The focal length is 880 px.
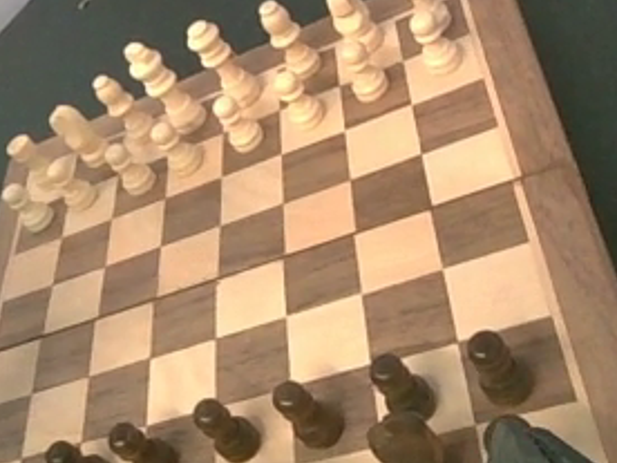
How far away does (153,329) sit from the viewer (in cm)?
36.0

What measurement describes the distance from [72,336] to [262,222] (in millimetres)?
99

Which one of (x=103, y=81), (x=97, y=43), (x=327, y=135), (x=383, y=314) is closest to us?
(x=383, y=314)

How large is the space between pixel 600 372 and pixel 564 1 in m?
0.199

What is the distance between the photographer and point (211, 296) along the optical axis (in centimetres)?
35.7

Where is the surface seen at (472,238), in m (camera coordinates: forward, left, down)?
(0.318, -0.057, 0.002)

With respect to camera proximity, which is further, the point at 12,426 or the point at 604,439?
the point at 12,426

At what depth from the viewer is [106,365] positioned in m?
0.361

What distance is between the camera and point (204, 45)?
394 millimetres

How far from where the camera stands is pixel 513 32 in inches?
14.60

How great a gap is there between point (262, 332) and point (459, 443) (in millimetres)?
89

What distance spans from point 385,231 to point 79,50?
0.338 metres

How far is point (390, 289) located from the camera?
0.321 meters

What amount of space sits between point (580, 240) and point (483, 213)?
36 millimetres

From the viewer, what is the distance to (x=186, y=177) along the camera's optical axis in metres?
0.410

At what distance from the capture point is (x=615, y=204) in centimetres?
33.1

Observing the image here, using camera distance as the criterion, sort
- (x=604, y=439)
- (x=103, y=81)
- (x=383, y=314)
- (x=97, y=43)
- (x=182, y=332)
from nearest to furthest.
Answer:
1. (x=604, y=439)
2. (x=383, y=314)
3. (x=182, y=332)
4. (x=103, y=81)
5. (x=97, y=43)

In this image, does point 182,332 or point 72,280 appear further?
point 72,280

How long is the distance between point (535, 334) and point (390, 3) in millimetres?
193

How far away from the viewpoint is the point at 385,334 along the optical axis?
1.020 feet

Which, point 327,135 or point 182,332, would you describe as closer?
point 182,332

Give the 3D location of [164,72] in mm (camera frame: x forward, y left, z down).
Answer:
(407, 68, -75)

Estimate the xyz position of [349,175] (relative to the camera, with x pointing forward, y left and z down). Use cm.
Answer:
(36.3, -1.6, -2.3)
